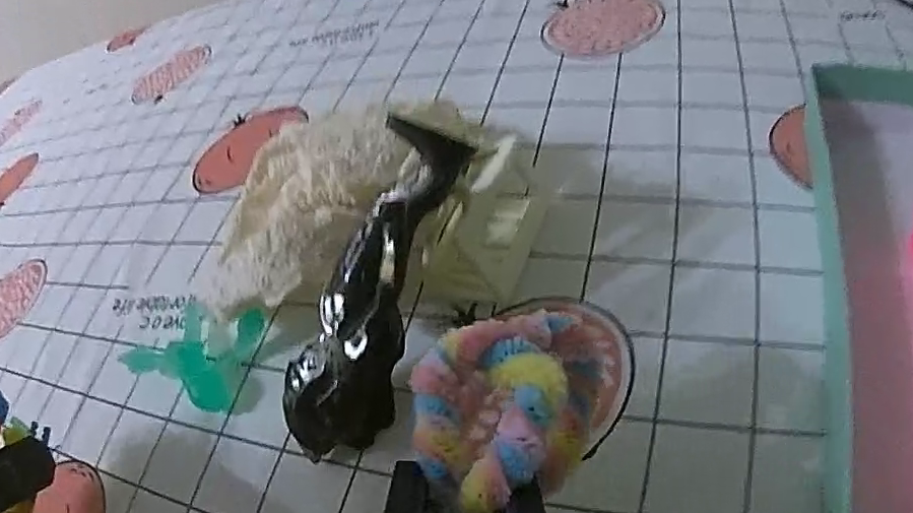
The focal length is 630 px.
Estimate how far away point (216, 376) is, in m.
0.22
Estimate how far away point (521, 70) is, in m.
0.29
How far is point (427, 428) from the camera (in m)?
0.12
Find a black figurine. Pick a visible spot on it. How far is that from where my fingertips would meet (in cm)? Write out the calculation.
Where the fingertips would meet: at (462, 488), depth ≈ 12.9 cm
Black figurine: at (340, 390), depth ≈ 17.8 cm
Ahead = object depth - fingertip depth = 17.8 - 12.9 = 4.9 cm
Right of the fingertips ≈ -3.5 cm
Down from the fingertips ≈ -1.5 cm
Straight-line distance = √(ahead² + right² + down²) = √(4.9² + (-3.5)² + (-1.5)²) = 6.2 cm
